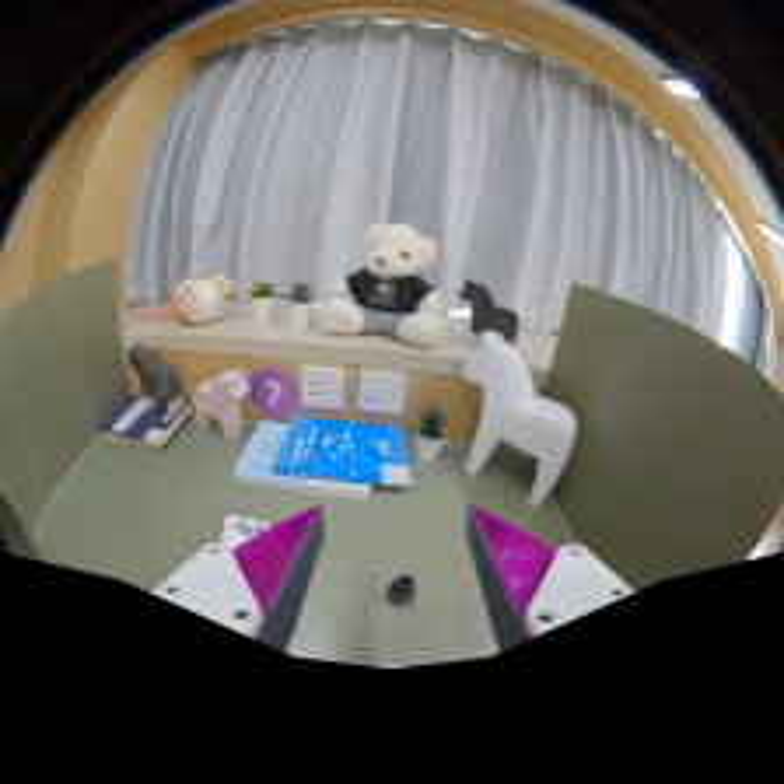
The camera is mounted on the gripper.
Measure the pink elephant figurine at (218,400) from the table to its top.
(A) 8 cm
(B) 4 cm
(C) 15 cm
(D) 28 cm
(C)
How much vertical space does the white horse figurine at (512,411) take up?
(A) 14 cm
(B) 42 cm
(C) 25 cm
(C)
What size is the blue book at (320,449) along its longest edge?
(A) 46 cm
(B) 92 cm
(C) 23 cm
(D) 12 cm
(C)
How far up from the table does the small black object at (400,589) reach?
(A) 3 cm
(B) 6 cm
(B)
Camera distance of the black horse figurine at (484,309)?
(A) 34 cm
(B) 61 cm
(B)
